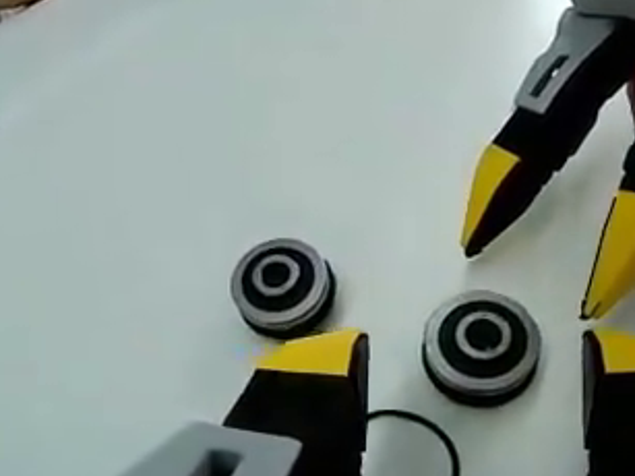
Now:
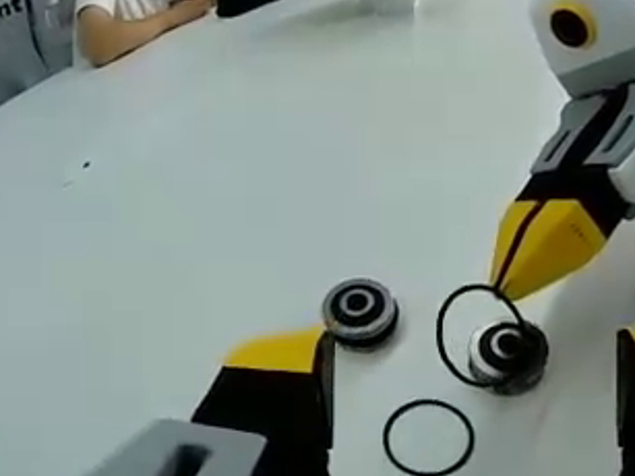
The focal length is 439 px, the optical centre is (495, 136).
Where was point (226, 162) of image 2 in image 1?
[132, 103]
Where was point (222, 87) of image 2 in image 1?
[137, 22]
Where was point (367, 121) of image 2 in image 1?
[294, 39]
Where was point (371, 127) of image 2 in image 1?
[298, 46]
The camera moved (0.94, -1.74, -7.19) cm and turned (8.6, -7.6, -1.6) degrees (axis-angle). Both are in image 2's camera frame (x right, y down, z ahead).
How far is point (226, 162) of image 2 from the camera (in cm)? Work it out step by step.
In image 1: (132, 103)
Lens distortion: too large to triangulate
Estimated depth: about 37.1 cm
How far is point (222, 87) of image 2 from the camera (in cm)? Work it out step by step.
In image 1: (137, 22)
Lens distortion: too large to triangulate
Estimated depth: about 52.5 cm
